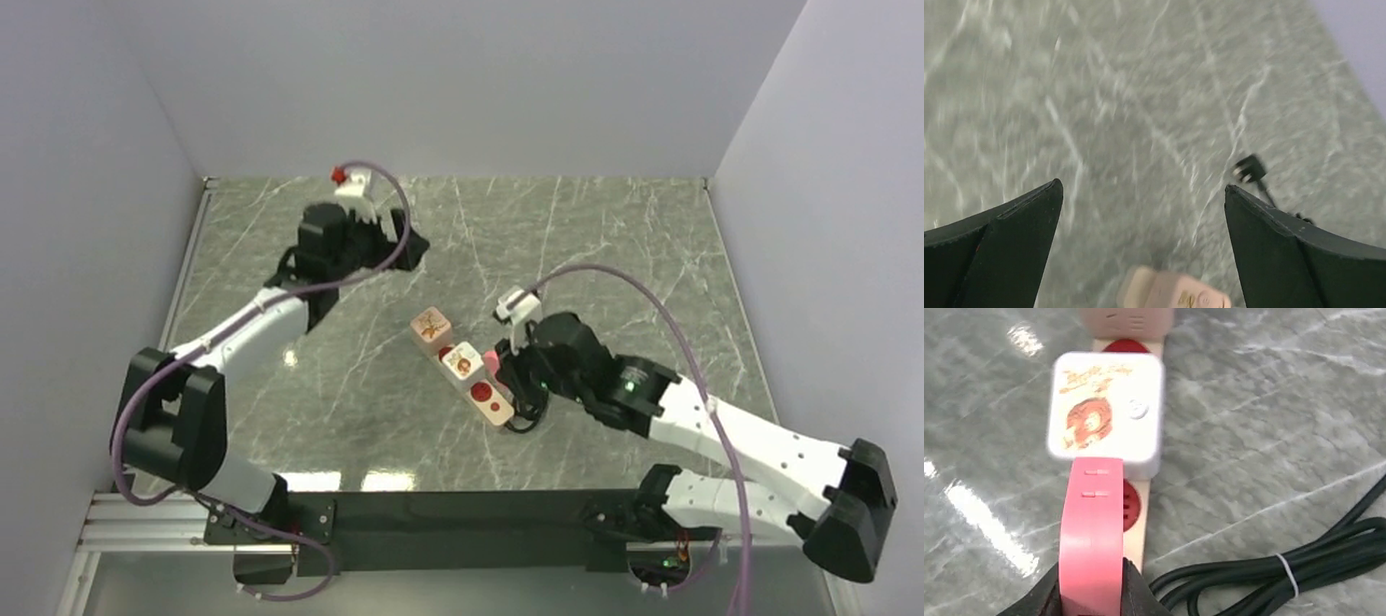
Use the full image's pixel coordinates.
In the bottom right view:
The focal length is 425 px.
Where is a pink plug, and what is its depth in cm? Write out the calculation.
Position in the image: (1090, 548)
Edges: (1059, 567), (1121, 570)
Apparent span = √((1121 - 1059)² + (570 - 567)²) = 62 px
Real span ≈ 1.6 cm
Depth = focal length × real span / apparent span = 425 × 1.6 / 62 = 11.0 cm
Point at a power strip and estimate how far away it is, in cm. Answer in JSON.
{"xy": [1137, 551], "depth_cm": 26.6}
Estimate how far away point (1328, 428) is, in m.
0.290
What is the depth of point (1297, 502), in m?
0.289
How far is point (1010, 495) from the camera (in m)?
0.304
